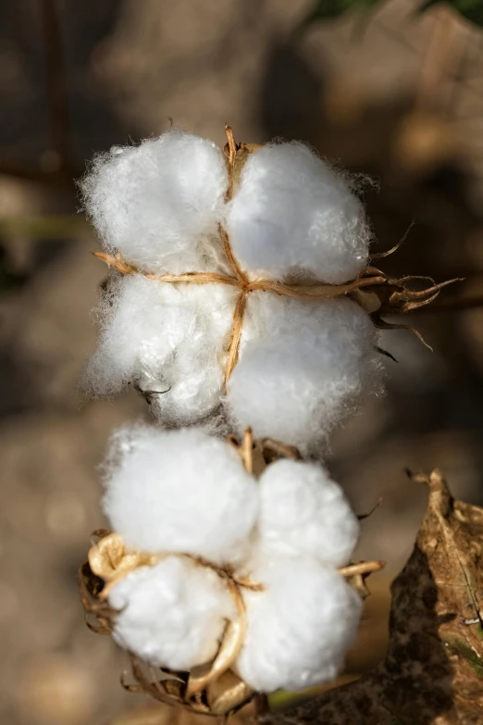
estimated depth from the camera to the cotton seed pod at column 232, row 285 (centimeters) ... 29
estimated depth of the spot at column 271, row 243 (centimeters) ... 28
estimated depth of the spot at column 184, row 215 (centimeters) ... 29
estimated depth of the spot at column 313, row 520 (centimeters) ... 26
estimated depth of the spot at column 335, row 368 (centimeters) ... 28
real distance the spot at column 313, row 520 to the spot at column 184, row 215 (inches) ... 3
